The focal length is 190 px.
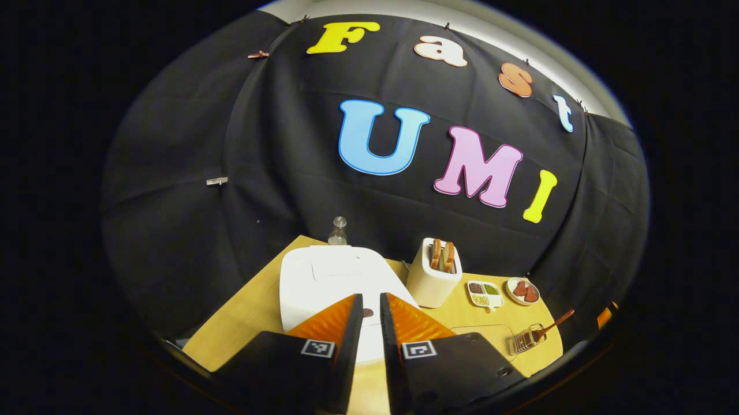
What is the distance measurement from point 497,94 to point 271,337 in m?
0.936

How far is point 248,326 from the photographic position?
10.97 inches

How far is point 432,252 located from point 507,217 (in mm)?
463

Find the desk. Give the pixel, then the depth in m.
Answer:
(254,305), 0.347 m

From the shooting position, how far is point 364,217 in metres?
0.707

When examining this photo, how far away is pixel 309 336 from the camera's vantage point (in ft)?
0.252

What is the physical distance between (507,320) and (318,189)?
89.6 centimetres

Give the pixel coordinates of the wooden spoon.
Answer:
[555,324]

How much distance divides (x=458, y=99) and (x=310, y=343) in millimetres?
799

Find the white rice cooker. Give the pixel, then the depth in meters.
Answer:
(329, 282), 0.316 meters

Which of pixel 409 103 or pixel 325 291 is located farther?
pixel 409 103

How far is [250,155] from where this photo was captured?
614 millimetres

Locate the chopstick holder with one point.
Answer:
[525, 340]

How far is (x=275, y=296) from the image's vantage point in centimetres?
40.4

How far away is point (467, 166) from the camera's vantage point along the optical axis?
24.14 inches

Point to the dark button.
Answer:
(368, 313)

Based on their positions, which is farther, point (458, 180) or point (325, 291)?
point (458, 180)

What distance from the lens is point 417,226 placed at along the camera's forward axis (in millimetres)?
707

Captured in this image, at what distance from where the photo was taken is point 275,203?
691 millimetres

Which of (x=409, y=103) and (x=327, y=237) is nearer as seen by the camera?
(x=409, y=103)

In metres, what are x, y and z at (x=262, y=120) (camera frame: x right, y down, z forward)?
(-0.441, -0.424, 0.564)

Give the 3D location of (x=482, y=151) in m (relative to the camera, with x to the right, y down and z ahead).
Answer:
(0.429, -0.267, 0.581)
